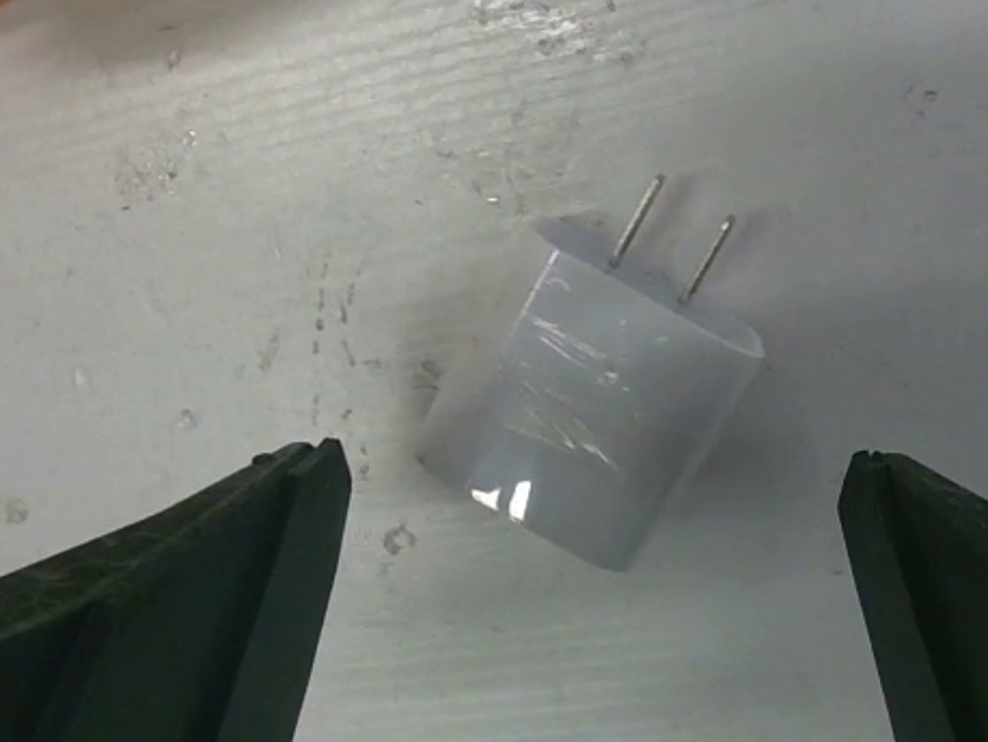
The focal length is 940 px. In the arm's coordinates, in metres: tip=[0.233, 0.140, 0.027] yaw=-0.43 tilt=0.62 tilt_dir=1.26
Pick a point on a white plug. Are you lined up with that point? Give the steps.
White plug: pixel (602, 372)
Spot straight below the gripper: (593, 462)
Offset right in the image ≈ 0.001 m
Offset up in the image ≈ 0.016 m
Image right, in the arm's axes = (cos(yaw), sin(yaw)) = (cos(-0.43), sin(-0.43)) = (0.909, -0.417)
Image up, in the arm's axes = (-sin(yaw), cos(yaw)) = (0.417, 0.909)
Move = offset right · image right + offset up · image up = 0.001 · (0.909, -0.417) + 0.016 · (0.417, 0.909) = (0.008, 0.014) m
Target = tip + move = (0.233, 0.140) + (0.008, 0.014) = (0.241, 0.154) m
Distance to move = √(0.008² + 0.014²) = 0.016 m
Lined up (within 0.02 m)? 0.016 < 0.02, so yes
